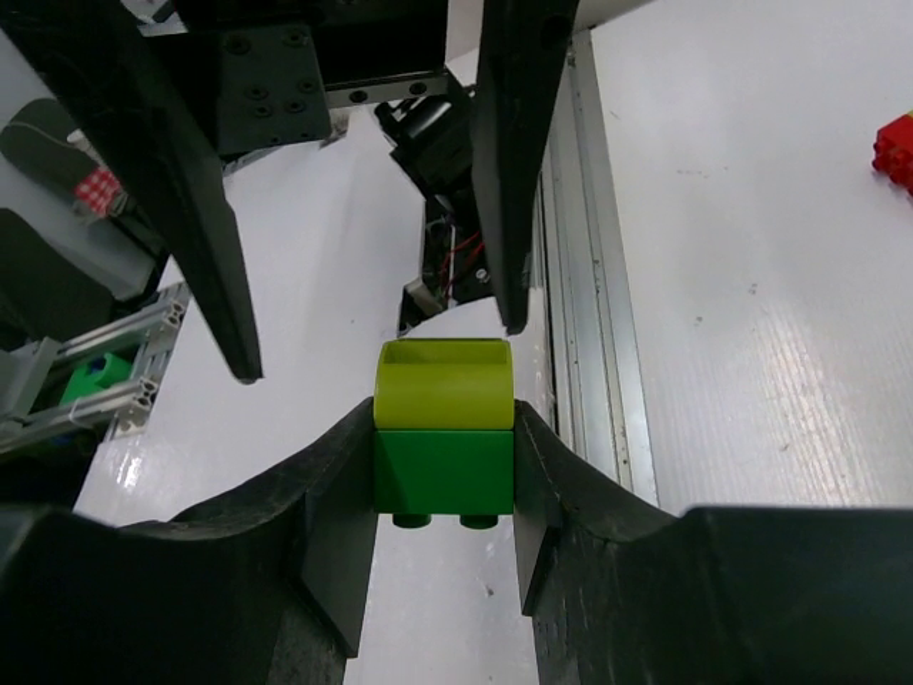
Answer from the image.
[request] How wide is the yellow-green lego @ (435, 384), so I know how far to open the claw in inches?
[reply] 1.2
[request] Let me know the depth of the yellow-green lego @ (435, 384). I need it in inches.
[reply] 5.0
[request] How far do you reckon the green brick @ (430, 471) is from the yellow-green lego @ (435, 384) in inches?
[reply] 0.8
